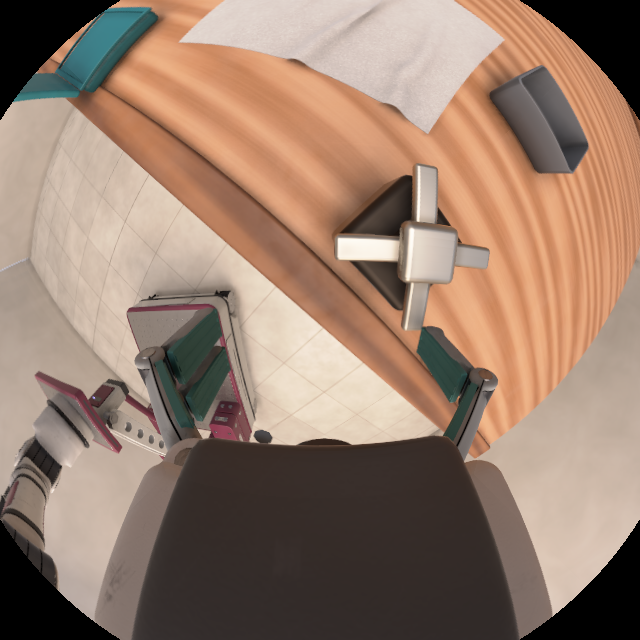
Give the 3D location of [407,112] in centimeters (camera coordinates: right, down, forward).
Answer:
(8.4, -19.9, 14.1)

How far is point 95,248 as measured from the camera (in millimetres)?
863

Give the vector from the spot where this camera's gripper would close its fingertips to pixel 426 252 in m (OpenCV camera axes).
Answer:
(0.058, -0.049, -0.020)

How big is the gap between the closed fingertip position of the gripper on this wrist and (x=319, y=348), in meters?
1.019

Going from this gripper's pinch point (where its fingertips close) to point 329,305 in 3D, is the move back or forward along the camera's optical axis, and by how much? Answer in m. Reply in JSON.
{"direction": "forward", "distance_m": 0.093}

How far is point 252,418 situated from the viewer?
1160 millimetres

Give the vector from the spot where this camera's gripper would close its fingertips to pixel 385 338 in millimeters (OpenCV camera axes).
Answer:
(71, 8, 109)

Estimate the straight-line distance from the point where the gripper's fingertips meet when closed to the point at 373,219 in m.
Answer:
0.087

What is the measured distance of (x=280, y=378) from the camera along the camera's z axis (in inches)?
48.46

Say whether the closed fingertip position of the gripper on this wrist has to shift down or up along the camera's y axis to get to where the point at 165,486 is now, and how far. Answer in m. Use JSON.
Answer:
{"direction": "down", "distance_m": 0.021}

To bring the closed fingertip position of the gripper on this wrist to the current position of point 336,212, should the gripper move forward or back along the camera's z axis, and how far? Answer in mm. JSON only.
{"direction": "forward", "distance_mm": 61}

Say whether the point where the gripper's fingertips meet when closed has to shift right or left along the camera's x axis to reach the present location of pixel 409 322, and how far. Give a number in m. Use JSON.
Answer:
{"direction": "right", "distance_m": 0.059}

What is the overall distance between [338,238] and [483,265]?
10.2cm

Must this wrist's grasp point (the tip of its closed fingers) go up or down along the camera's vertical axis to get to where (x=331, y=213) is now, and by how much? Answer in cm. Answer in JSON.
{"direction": "up", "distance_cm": 11.0}

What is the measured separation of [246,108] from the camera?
0.143 m

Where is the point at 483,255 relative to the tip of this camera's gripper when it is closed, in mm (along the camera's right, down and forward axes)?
(110, -56, -10)

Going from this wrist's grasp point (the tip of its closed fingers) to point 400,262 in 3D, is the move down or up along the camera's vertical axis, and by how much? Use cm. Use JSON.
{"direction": "up", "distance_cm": 4.5}

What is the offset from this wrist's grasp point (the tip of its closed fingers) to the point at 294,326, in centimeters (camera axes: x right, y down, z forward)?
(-12.4, 1.9, 95.6)

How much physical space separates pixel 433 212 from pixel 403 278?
0.150 ft

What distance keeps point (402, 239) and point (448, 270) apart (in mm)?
33
